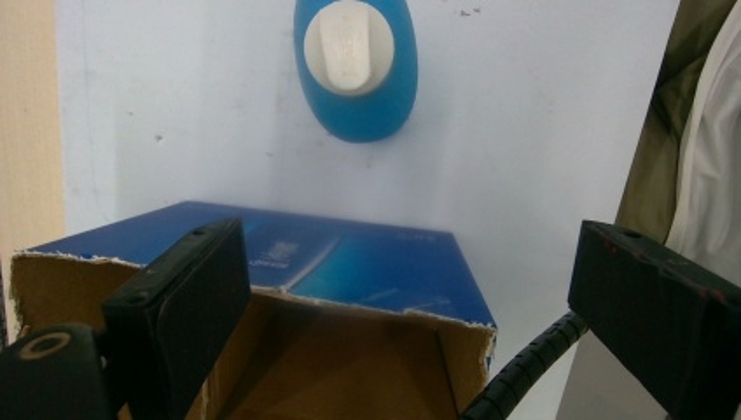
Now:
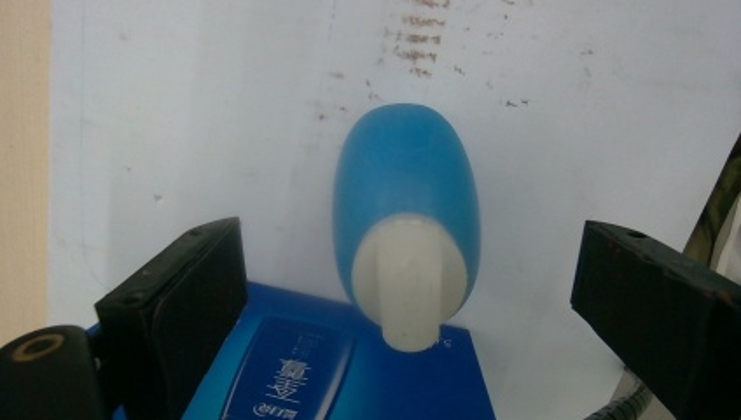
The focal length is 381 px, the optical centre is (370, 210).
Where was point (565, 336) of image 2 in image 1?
[542, 232]
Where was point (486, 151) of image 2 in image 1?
[447, 60]
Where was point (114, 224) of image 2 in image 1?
[121, 167]
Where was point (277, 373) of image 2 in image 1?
[271, 247]
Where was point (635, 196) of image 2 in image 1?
[588, 89]
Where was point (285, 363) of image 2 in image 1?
[279, 243]
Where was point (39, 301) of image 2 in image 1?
hidden
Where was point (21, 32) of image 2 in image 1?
[28, 0]
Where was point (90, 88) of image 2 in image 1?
[91, 42]
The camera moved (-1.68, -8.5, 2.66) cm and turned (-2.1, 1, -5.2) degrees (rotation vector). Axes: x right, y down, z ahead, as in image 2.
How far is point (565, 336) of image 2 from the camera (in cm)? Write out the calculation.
Same point in image 1: (542, 232)
Lens distortion: small
With the camera's turn undone = (542, 232) rotated by (2.1, -1, 5.2) degrees = (532, 233)
Shift in y = 233 - 336 = -103 px
Pixels from centre = 233 - 210 = 23 px
Depth = (focal length · move down - pixels from centre · move ahead) / shift = (381 · (-8.5) - 23 · 2.66) / (-103) = (-3238.5 - 61.18) / (-103) = -3299.68 / (-103) = 32.0 cm
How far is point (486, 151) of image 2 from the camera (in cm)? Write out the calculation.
Same point in image 1: (447, 60)
Lens distortion: small
With the camera's turn undone = (447, 60) rotated by (2.1, -1, 5.2) degrees = (455, 52)
Shift in y = 52 - 151 = -99 px
Pixels from centre = 52 - 210 = -158 px
Depth = (focal length · move down - pixels from centre · move ahead) / shift = (381 · (-8.5) - (-158) · 2.66) / (-99) = (-3238.5 - (-420.28)) / (-99) = -2818.22 / (-99) = 28.5 cm
